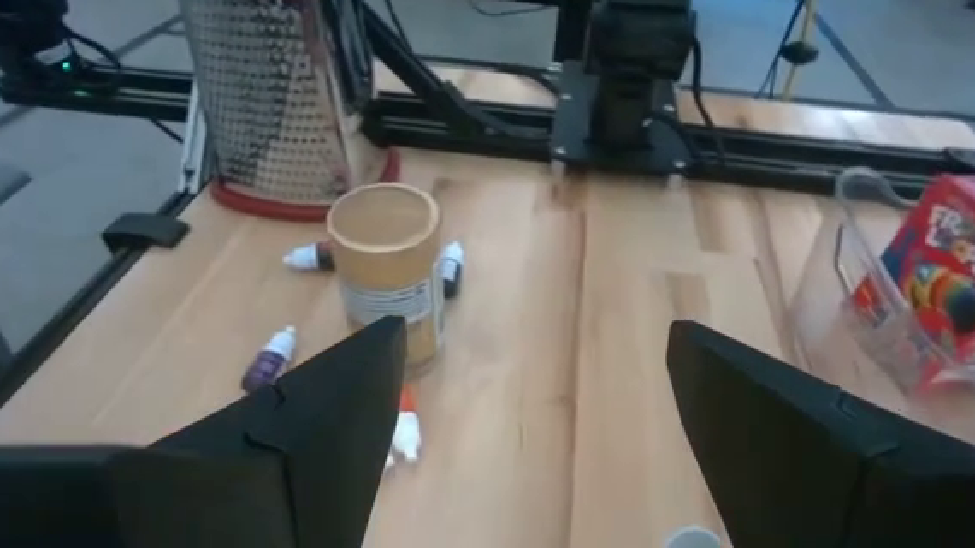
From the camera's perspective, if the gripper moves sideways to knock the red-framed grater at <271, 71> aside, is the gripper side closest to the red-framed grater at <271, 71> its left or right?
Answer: left
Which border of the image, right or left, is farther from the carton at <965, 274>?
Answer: left
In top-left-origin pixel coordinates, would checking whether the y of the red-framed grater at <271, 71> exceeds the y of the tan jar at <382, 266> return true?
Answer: no
